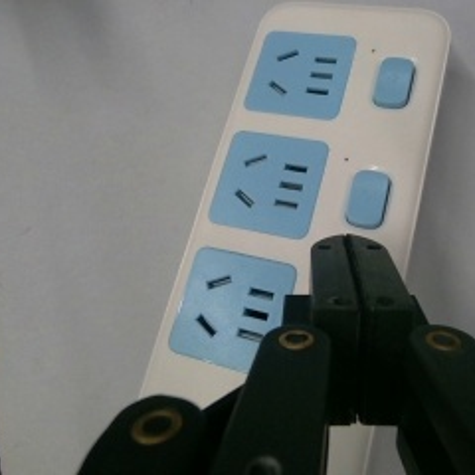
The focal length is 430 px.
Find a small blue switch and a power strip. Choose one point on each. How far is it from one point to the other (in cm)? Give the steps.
Small blue switch: pixel (373, 183), depth ~ 13.3 cm
Power strip: pixel (319, 167), depth ~ 13.9 cm
Offset in the image plane ~ 1.7 cm
Depth offset = 13.9 - 13.3 = 0.6 cm
Distance = sqrt(offset in the image plane**2 + depth offset**2) = sqrt(1.7**2 + 0.6**2) = 1.8 cm
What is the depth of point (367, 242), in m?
0.096
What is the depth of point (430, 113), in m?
0.138
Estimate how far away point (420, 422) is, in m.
0.066
